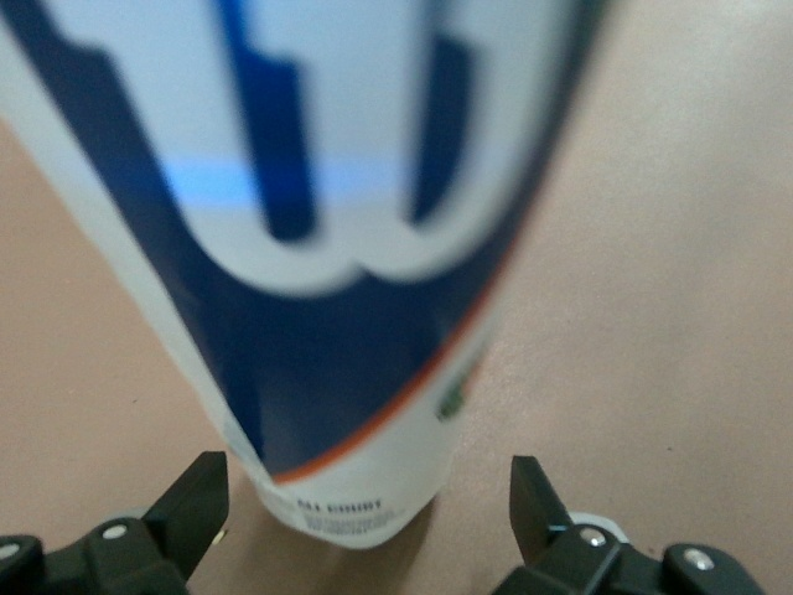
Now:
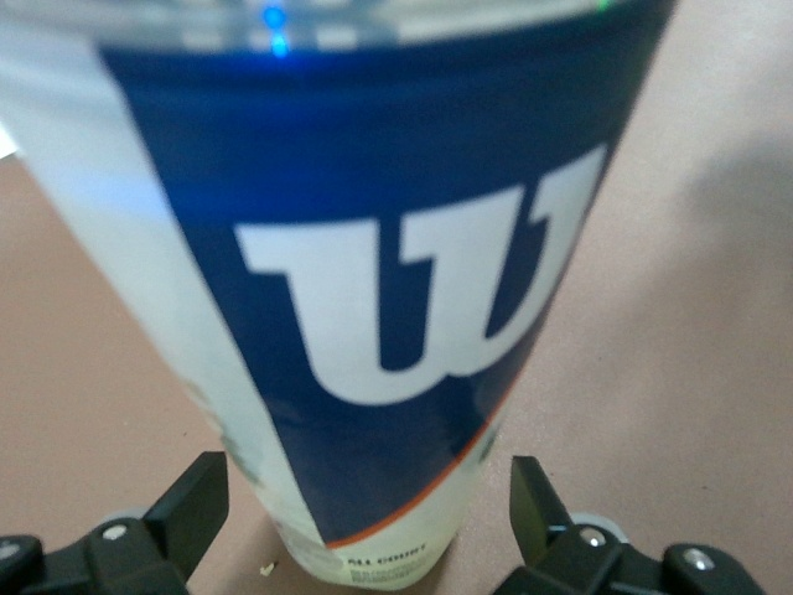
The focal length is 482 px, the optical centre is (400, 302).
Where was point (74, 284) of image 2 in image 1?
[22, 250]
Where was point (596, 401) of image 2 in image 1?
[563, 363]
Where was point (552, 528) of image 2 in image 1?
on the gripper
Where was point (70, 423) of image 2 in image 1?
[12, 392]
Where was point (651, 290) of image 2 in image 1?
[623, 252]
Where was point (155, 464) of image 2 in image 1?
[102, 432]
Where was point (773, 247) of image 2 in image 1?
[749, 209]
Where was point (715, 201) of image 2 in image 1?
[692, 163]
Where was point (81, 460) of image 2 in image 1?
[23, 429]
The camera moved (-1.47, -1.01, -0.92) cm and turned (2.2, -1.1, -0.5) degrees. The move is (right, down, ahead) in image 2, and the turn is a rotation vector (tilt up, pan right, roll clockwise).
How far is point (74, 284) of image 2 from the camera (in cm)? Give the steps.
In image 1: (22, 250)
Lens distortion: small
Without the rotation = (22, 250) rotated by (-2.2, 1.1, 0.5) degrees = (38, 266)
Parallax in x = 38 - 74 = -36 px
Pixels from centre = 38 - 400 = -362 px
Depth = (focal length * move right - pixels from centre * move ahead) / parallax = (482 * (-1.47) - (-362) * (-0.92)) / (-36) = (-708.54 - 333.04) / (-36) = -1041.58 / (-36) = 28.9 cm
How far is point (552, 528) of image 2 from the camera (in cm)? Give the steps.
In image 1: it moves with the camera, so can't triangulate
Depth by eye ≈ 11.5 cm
